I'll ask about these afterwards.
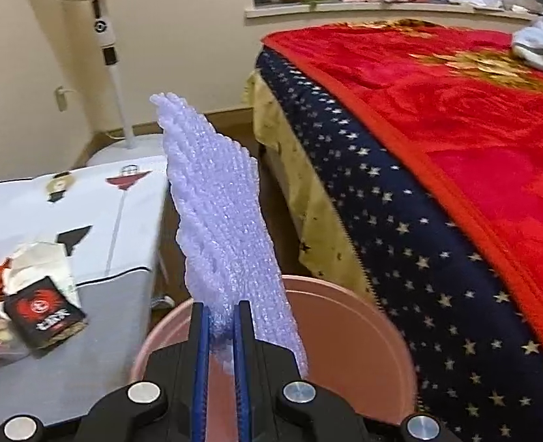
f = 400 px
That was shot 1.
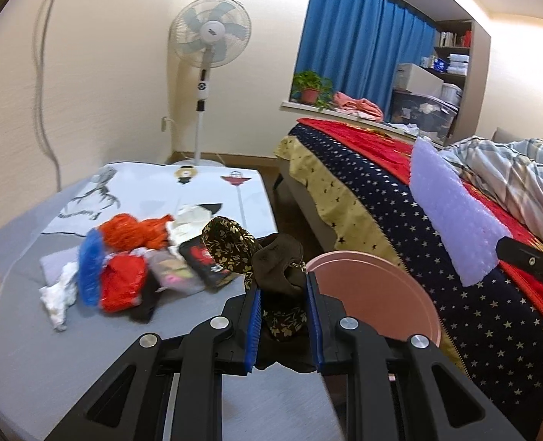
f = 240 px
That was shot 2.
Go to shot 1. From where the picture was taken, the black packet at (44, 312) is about 363 mm away.
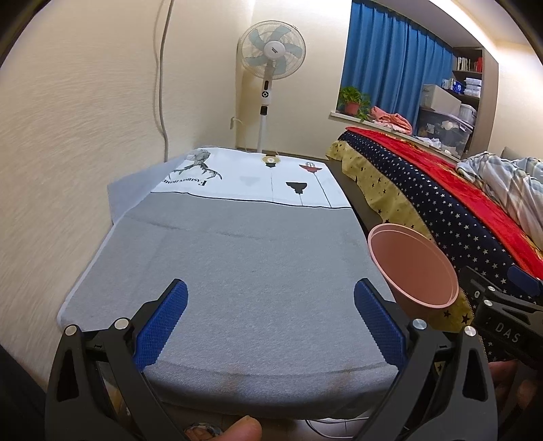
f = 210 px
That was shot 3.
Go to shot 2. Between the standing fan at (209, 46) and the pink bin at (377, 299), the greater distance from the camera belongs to the standing fan.
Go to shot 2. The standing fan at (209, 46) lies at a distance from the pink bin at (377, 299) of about 1357 mm.
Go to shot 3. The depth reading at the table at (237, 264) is 294 mm.
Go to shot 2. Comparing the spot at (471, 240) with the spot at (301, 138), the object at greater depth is the spot at (301, 138).
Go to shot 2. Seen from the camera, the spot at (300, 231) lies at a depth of 1152 mm.
